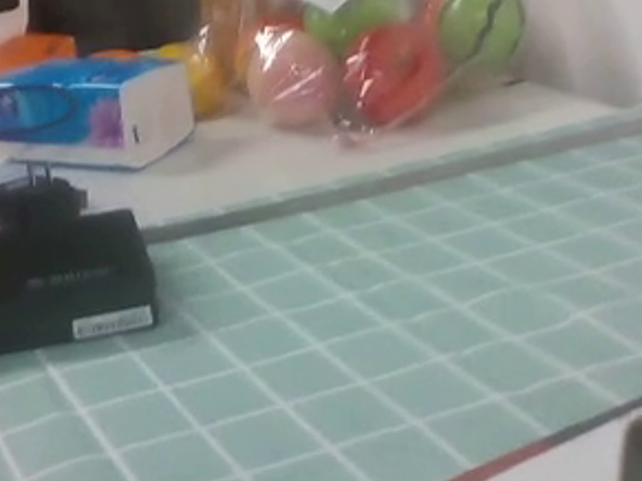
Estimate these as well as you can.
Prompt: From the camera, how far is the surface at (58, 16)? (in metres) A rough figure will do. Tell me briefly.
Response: 2.15 meters from the camera.

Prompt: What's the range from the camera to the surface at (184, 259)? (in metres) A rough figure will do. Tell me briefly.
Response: It's 0.80 meters away.

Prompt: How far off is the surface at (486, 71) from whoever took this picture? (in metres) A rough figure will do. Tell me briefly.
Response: Roughly 1.14 meters.

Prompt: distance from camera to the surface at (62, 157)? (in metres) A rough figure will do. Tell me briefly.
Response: Its depth is about 1.01 meters.

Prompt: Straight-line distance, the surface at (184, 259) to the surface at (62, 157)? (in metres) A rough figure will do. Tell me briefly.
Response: 0.26 meters

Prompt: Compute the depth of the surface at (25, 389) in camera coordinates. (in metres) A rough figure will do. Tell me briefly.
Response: 0.63 meters, roughly.

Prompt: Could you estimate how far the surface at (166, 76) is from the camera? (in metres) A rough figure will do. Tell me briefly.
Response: The camera is 1.02 meters from the surface at (166, 76).

